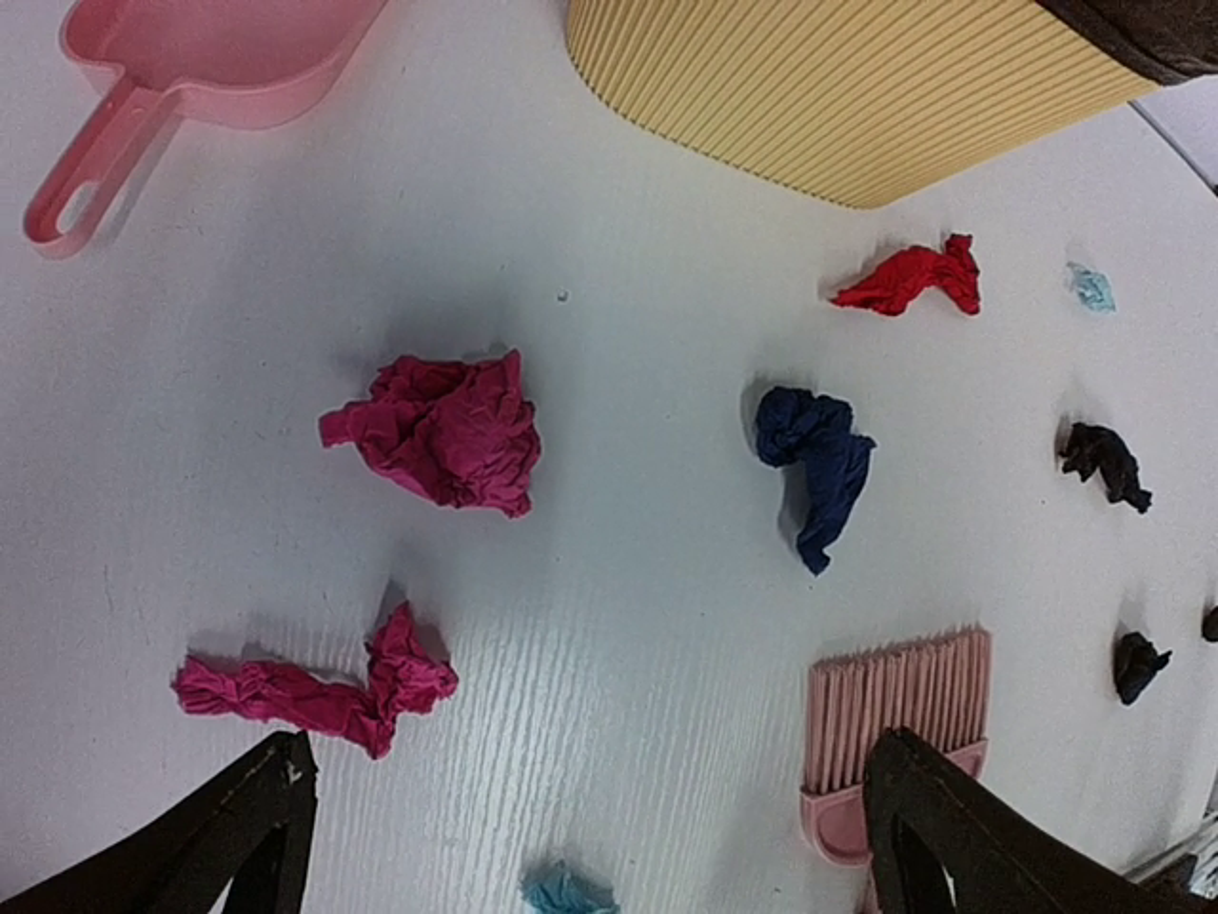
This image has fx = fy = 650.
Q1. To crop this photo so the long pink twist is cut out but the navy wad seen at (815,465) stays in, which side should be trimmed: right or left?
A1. left

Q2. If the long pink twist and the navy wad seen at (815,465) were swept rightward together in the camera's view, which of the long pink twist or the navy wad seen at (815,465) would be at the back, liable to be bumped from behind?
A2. the long pink twist

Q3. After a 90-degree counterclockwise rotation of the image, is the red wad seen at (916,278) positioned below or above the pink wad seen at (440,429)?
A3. above

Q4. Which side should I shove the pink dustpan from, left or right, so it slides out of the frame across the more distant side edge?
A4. left

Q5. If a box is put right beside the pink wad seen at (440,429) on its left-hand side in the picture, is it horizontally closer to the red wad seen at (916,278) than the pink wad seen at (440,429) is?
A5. no

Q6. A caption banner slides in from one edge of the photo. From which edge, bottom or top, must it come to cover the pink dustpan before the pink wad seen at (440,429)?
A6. top

